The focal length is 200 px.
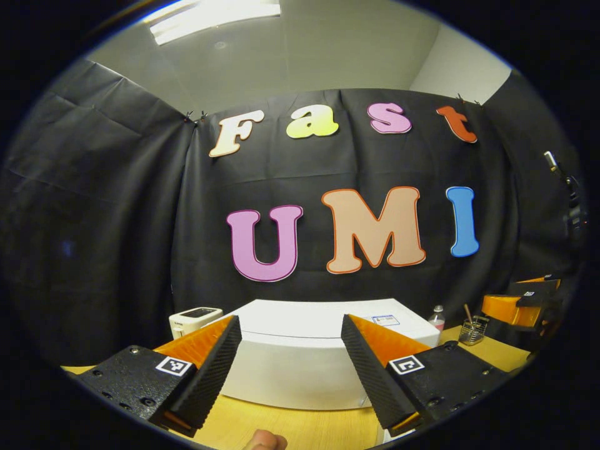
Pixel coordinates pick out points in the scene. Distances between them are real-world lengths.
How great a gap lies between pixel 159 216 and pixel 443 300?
117.3 cm

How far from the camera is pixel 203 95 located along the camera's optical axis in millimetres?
981

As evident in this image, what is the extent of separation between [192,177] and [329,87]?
0.938 metres

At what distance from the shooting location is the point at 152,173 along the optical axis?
67.2 centimetres

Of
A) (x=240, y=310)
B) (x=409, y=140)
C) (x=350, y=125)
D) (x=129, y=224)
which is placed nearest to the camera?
(x=240, y=310)

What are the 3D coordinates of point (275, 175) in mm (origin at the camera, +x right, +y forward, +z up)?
(-86, 706, 204)

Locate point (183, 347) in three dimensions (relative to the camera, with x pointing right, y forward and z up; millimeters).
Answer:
(-68, 82, -83)

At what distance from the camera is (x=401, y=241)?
0.562 m

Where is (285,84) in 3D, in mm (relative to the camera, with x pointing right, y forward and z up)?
(-71, 919, 956)

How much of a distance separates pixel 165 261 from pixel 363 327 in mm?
867

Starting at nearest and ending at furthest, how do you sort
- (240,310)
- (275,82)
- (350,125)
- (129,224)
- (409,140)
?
(240,310) → (129,224) → (409,140) → (350,125) → (275,82)

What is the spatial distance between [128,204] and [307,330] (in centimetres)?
76.2

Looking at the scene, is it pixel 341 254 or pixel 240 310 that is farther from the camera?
pixel 341 254

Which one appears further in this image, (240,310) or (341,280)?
(341,280)

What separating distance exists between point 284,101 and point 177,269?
1.047 metres

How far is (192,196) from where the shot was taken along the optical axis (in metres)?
0.799

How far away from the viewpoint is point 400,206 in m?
0.577

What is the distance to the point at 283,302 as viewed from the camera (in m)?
0.501

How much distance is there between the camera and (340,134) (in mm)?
701

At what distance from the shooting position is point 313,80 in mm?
898

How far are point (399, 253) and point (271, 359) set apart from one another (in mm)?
492

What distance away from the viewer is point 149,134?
0.632m

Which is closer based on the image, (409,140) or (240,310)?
(240,310)
